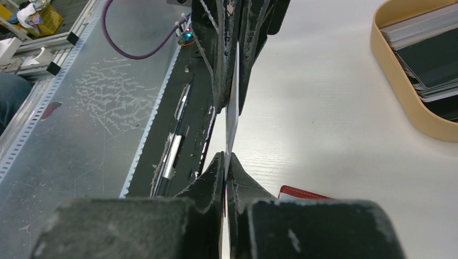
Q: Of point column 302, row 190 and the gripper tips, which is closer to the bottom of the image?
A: point column 302, row 190
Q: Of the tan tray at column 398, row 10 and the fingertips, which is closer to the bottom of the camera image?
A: the fingertips
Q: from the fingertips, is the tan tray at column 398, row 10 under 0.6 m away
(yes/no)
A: yes
